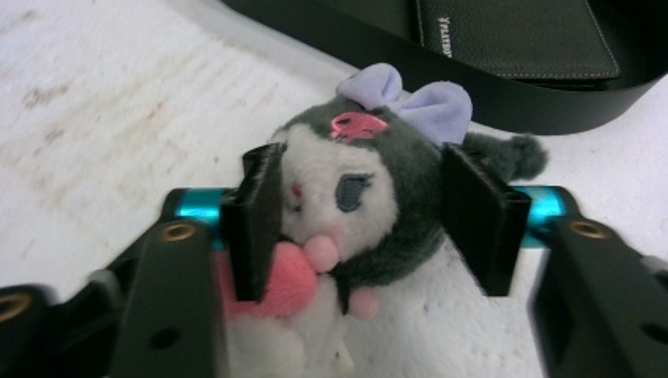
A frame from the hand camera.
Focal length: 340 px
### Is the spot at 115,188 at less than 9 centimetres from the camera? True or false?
false

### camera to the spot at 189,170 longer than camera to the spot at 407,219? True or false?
true

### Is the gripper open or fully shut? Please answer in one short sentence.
The gripper is open, with its two jaws apart.

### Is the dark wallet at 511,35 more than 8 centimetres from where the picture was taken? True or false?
true

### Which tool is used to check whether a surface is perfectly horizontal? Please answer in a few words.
A spirit level

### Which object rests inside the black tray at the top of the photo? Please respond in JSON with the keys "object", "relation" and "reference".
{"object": "black wallet", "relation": "in", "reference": "black tray"}

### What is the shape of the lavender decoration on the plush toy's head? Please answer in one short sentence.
It is shaped like a bow.

